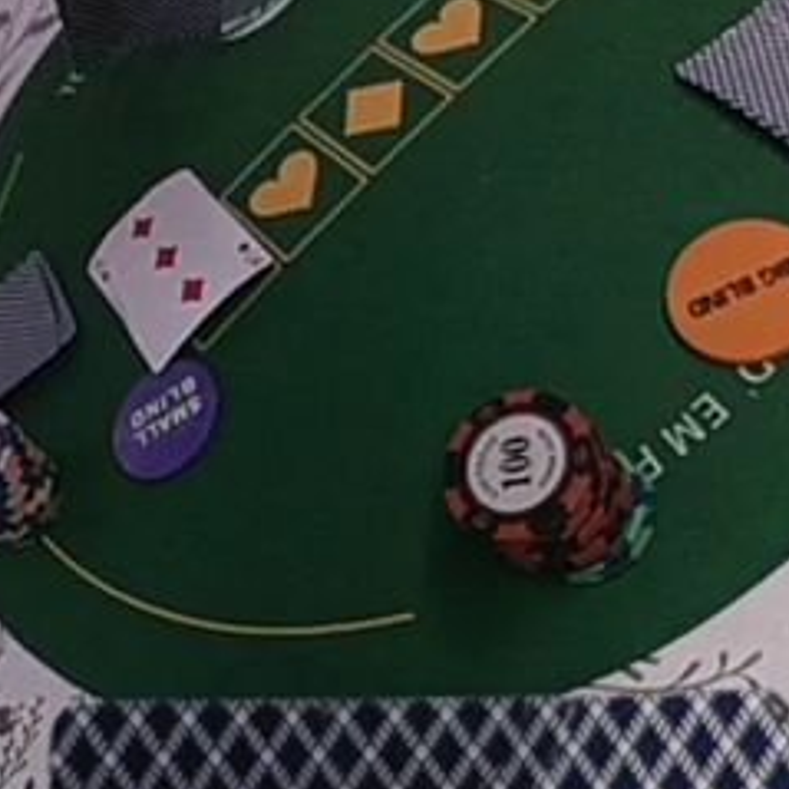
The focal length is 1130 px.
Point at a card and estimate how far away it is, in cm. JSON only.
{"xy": [176, 255], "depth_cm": 41.8}
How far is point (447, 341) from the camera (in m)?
0.358
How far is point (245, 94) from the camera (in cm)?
44.6
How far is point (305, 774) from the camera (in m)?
0.079
